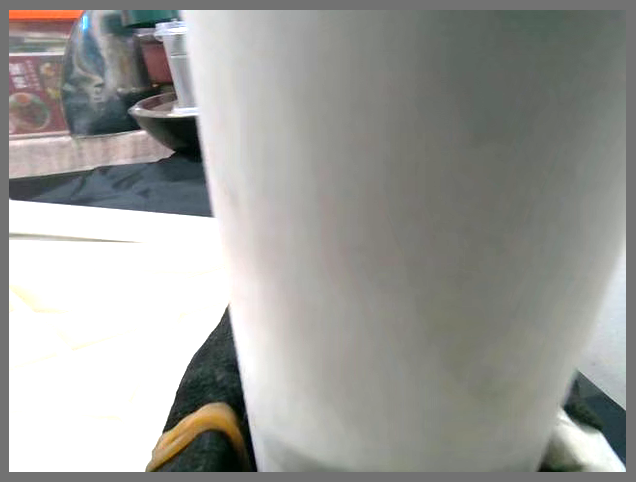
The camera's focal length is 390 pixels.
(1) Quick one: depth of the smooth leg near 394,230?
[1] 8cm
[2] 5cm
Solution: 2
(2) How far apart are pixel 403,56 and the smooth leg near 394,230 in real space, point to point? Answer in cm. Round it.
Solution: 2cm
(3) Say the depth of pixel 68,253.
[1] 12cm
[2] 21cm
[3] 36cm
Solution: 3
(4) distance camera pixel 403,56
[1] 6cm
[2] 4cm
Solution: 2
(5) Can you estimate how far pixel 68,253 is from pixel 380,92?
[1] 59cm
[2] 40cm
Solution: 2
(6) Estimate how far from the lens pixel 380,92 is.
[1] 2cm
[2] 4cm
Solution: 2
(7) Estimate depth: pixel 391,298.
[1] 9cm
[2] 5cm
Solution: 2
